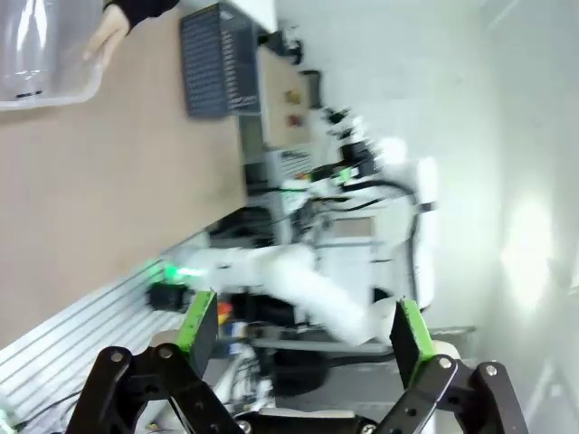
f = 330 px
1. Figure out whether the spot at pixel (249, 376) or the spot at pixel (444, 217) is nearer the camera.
The spot at pixel (249, 376)
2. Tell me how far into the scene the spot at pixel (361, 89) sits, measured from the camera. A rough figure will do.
10 feet
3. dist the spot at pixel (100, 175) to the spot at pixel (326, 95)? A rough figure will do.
9 feet
